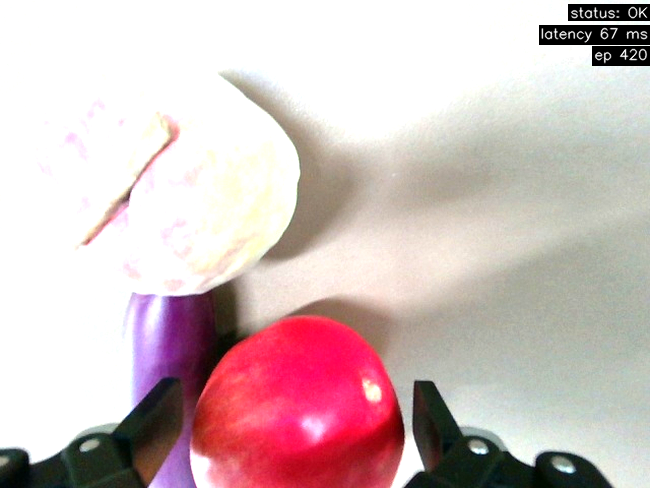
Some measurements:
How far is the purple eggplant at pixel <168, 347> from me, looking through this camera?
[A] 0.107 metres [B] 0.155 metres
B

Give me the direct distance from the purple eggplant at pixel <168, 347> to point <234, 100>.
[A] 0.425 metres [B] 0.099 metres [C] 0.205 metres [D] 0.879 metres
B

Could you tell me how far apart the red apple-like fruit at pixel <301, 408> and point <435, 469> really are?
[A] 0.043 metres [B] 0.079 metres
A

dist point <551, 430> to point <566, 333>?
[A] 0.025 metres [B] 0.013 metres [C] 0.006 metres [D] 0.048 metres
D

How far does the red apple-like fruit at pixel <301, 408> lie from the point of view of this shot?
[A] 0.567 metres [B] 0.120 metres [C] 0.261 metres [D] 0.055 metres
B

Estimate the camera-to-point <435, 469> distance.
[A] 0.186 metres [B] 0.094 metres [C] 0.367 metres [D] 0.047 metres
B

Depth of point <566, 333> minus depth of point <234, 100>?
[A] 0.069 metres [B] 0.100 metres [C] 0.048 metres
C

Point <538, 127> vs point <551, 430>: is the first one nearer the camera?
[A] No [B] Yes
B

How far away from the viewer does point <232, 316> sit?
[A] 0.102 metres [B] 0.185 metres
B

